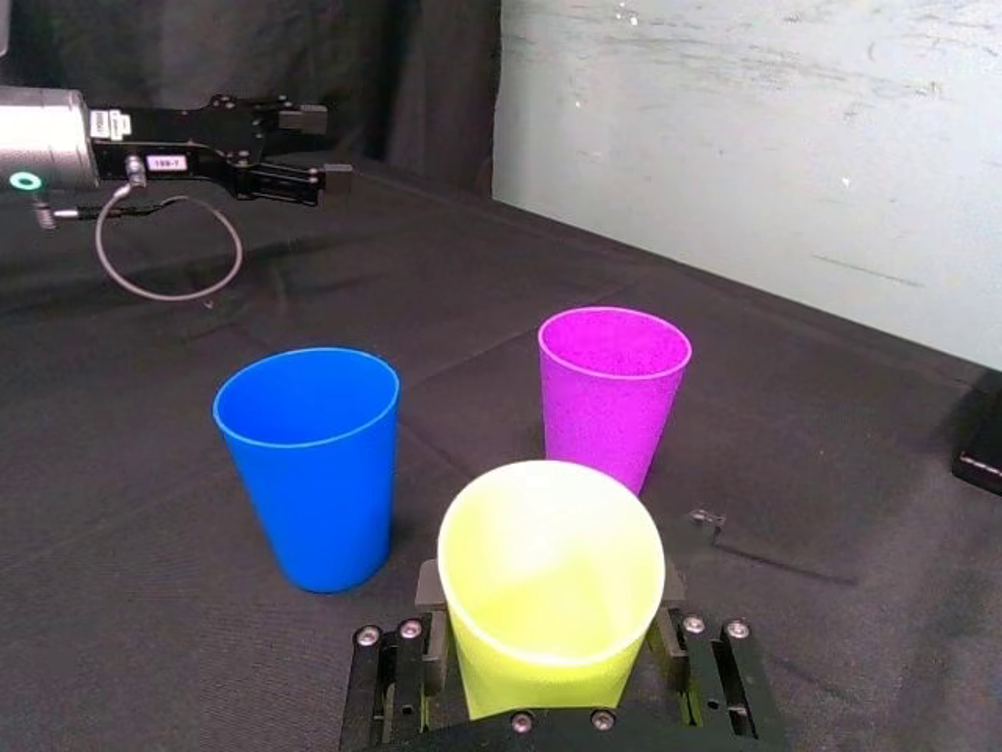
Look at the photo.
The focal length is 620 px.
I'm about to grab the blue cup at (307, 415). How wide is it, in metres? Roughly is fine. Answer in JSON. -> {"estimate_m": 0.05}
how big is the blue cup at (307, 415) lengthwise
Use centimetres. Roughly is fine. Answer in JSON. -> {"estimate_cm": 9}
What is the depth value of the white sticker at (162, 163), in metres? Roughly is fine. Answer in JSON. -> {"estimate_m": 0.37}
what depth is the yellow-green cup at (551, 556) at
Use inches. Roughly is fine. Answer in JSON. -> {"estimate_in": 7}
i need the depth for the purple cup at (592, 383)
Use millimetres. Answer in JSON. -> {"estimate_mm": 235}
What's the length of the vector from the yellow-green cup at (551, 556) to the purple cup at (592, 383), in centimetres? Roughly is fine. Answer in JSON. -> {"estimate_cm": 8}
